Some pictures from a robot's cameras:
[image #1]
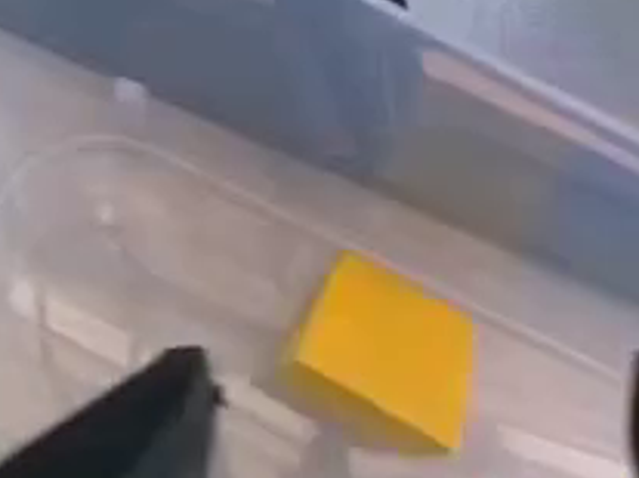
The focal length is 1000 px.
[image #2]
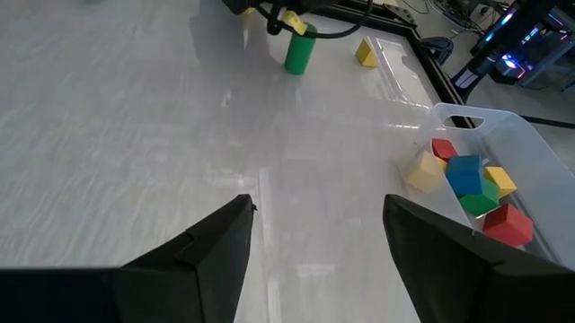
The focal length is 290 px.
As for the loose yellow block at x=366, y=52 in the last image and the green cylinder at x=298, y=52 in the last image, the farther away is the loose yellow block.
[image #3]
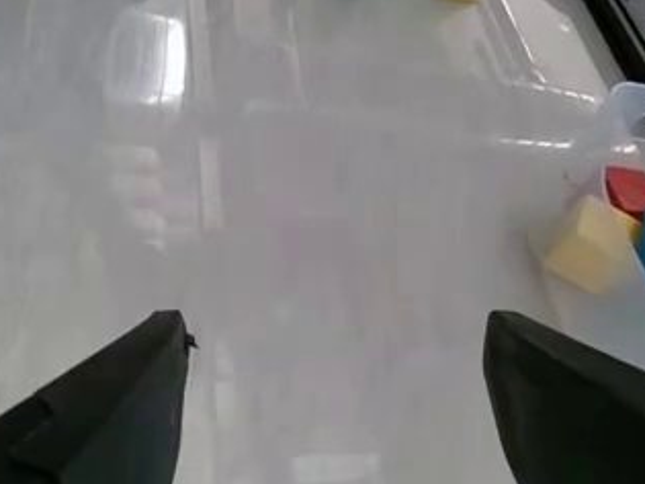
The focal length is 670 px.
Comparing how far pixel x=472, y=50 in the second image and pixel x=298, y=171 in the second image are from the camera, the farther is pixel x=472, y=50 in the second image.
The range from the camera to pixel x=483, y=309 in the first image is 206 millimeters.
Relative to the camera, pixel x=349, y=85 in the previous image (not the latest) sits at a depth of 428 millimeters.
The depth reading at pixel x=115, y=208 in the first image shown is 201 millimeters.
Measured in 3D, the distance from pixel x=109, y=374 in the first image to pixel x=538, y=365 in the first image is 86 millimeters.
